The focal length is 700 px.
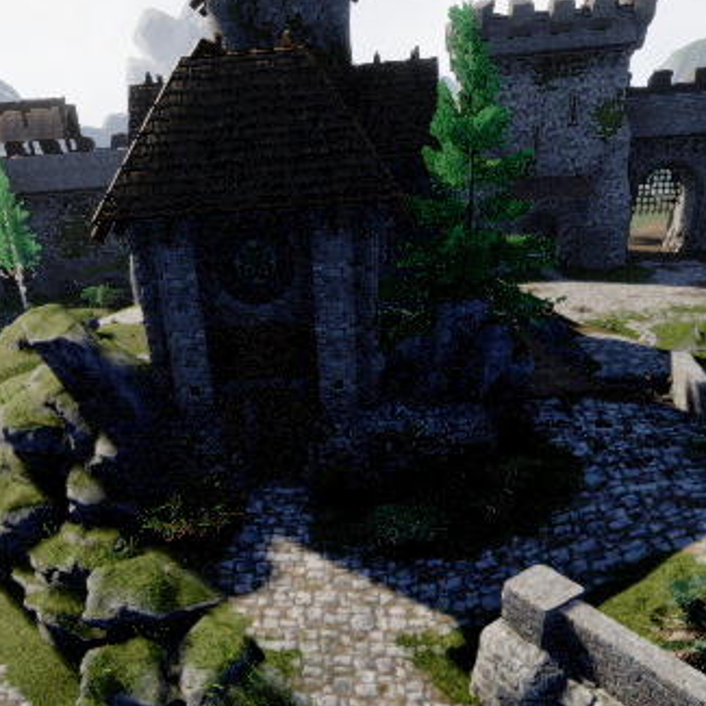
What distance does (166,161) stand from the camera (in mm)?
16876

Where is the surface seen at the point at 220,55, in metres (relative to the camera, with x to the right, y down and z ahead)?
(-3.23, -6.80, 17.58)

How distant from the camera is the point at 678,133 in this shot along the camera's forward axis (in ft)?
185

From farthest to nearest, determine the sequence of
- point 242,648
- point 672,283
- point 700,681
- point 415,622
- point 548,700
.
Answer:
point 672,283 > point 415,622 > point 242,648 > point 548,700 > point 700,681

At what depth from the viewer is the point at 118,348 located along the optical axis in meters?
18.8

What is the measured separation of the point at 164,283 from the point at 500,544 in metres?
10.2

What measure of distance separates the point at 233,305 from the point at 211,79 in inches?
204

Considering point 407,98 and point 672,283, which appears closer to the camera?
point 407,98

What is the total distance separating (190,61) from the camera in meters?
17.5

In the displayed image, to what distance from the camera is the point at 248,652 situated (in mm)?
13396

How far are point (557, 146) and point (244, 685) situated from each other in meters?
48.4

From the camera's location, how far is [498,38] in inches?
2008

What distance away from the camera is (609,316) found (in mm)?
41957

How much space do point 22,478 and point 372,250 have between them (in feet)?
36.4

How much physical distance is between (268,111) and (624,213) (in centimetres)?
4347

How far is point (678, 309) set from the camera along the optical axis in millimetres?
42519

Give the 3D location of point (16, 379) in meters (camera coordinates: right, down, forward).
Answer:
(-11.00, 0.91, 21.87)

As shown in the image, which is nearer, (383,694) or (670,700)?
(670,700)

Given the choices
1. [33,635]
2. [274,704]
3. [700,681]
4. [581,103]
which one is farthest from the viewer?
[581,103]

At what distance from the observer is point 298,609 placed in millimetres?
14735

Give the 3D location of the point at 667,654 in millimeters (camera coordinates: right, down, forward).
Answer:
(4868, 4743, 10641)

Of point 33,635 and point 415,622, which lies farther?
point 33,635

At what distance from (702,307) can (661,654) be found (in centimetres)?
3601
